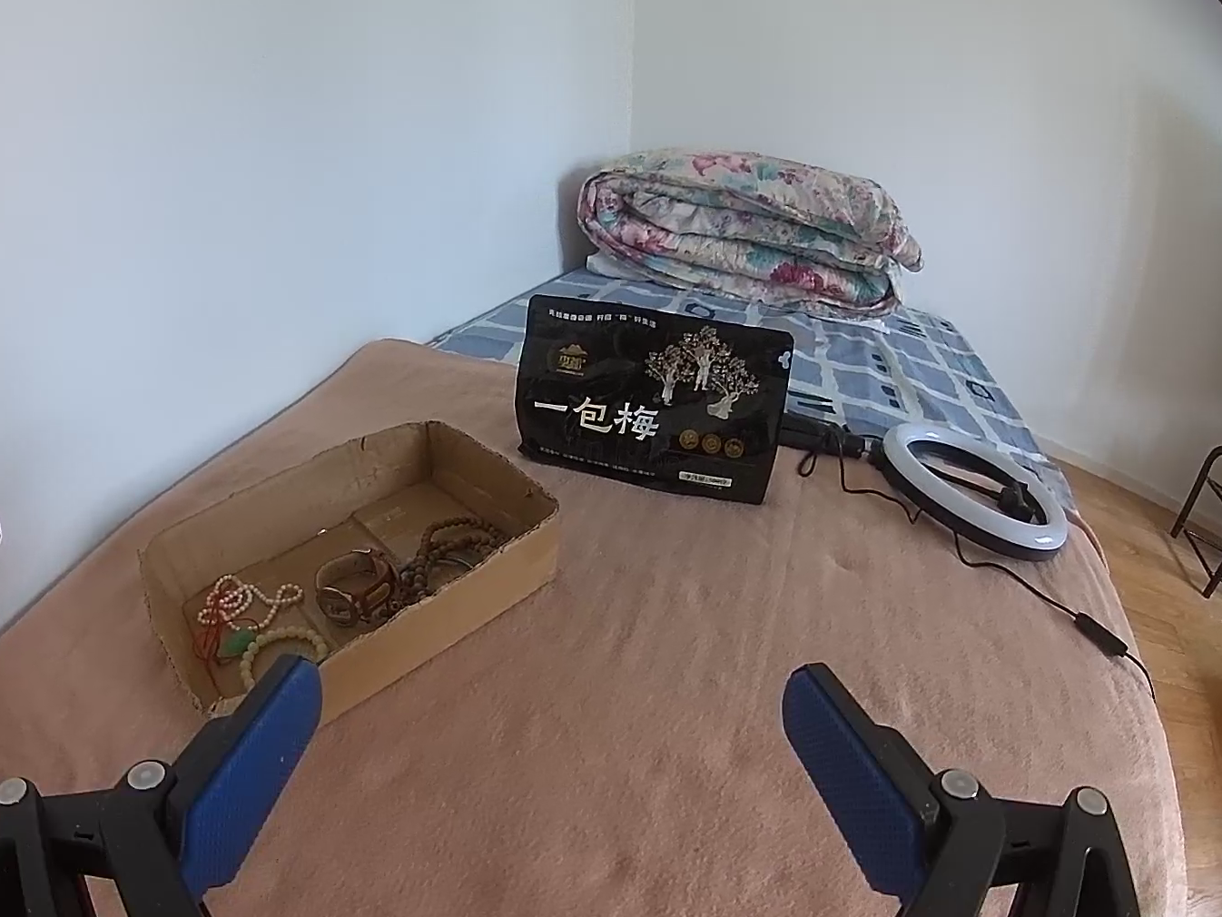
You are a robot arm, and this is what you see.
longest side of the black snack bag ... 9.1 in
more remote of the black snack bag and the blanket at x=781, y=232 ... the blanket
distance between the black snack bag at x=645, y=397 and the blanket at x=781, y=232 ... 31.1 in
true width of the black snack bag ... 6.0 in
